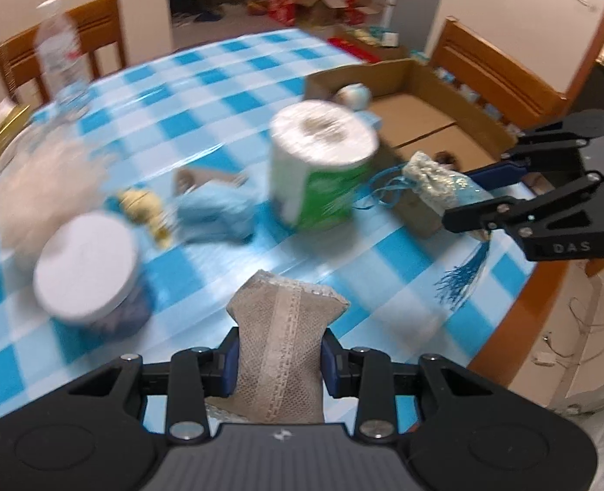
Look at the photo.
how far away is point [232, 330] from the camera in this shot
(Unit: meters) It's roughly 0.128 m from the lens.
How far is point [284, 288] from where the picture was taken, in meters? The depth is 0.147 m.
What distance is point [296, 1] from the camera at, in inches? I'd say 97.2 in.
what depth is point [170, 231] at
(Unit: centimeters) 31.4 cm or so.
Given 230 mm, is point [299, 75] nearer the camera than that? no
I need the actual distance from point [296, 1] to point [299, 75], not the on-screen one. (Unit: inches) Around 111.0 in.
